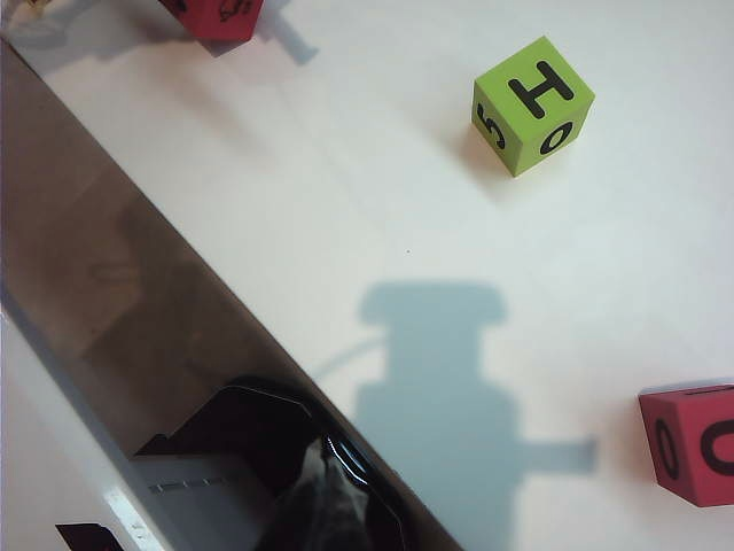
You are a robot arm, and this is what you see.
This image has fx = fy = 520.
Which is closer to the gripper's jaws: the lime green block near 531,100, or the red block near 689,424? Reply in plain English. Comparing the lime green block near 531,100 with the red block near 689,424, the fingertips are nearer to the red block.
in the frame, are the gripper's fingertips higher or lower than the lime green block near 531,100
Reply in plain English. In the frame, the gripper's fingertips appear lower than the lime green block near 531,100.
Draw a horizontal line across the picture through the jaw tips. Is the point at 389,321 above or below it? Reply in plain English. The point at 389,321 appears above the jaw tips in the picture.
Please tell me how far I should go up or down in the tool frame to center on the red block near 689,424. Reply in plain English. The up/down offset of the red block near 689,424 from the tool axis, in the gripper's own frame, is 114 mm down.
